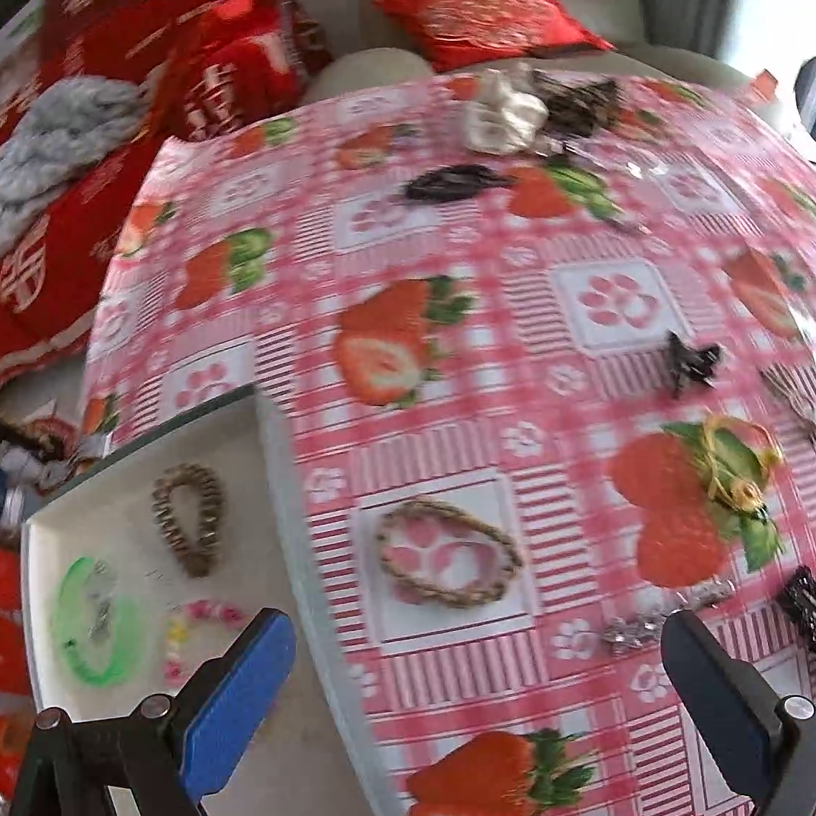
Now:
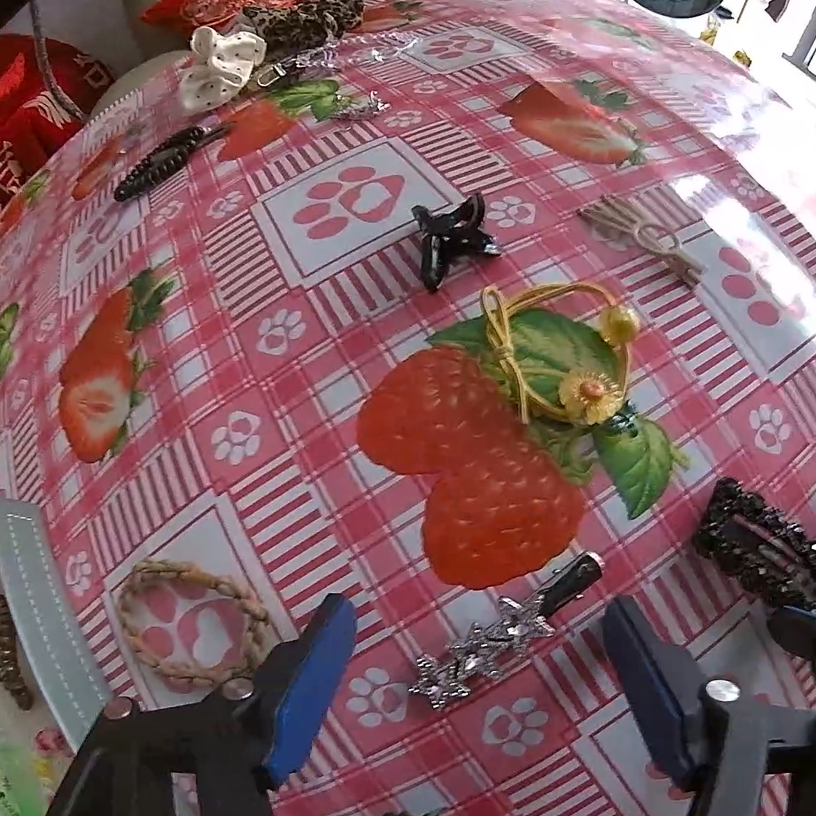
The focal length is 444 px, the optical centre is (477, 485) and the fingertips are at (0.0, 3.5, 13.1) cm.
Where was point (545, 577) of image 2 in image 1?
[696, 591]
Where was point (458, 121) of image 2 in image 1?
[694, 265]
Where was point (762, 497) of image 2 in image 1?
out of view
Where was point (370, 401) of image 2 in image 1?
[622, 452]
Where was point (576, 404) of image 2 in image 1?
[739, 496]
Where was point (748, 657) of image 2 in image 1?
[791, 682]
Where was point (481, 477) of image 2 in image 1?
[677, 521]
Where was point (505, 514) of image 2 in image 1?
[685, 547]
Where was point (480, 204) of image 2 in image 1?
[717, 354]
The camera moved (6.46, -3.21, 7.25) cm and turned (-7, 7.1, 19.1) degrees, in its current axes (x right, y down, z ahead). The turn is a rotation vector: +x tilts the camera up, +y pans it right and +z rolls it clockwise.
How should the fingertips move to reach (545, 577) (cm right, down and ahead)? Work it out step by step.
Match in image 1: (696, 591)
Lens distortion: noticeable, but triangulation still works here
Corrected for the turn = (696, 591) rotated by (7, -7.1, -19.1) degrees = (642, 469)
Disparity in y = 469 − 577 = -108 px
Pixels from centre = 469 − 485 = -16 px
Depth = (focal length × move down − pixels from centre × move ahead) ÷ disparity = (444 × (-3.21) − (-16) × 7.25) ÷ (-108) = (-1425.24 − (-116)) ÷ (-108) = -1309.24 ÷ (-108) = 12.1 cm
Right of the camera = (x − centre x) × depth ÷ focal length = (545 − 477) × 12.1 ÷ 444 = 1.9 cm
Down from the camera = (y − centre y) × depth ÷ focal length = (577 − 485) × 12.1 ÷ 444 = 2.5 cm
Offset = (right, down, depth) − fingertips = (1.9, 2.5, 12.1) − (0.0, 3.5, 13.1) = (1.9, -1.0, -1.0) cm
Between the fingers? maybe
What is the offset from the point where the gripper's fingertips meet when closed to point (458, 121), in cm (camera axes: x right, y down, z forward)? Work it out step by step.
Match in image 1: (694, 265)
Lens distortion: too large to triangulate
Depth by eye ≈ 16.2 cm
Right of the camera ≈ -1.0 cm
Down from the camera ≈ -17.8 cm
Offset = (right, down, depth) − fingertips = (-1.0, -17.8, 16.2) − (0.0, 3.5, 13.1) = (-1.0, -21.3, 3.1) cm
Between the fingers? no
